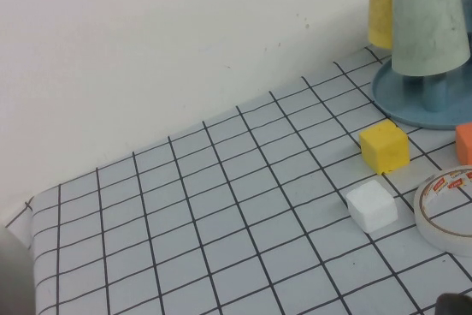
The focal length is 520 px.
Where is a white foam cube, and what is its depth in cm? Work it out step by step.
Pixel: (371, 205)
Edges: (361, 186), (382, 227)
Apparent span = √((382 − 361)² + (227 − 186)²) = 46 px
Physical span ≈ 4.0 cm
Depth = focal length × physical span / apparent span = 520 × 4.0 / 46 = 45.2 cm
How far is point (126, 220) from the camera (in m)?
0.56
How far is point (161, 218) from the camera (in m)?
0.55
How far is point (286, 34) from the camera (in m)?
0.65
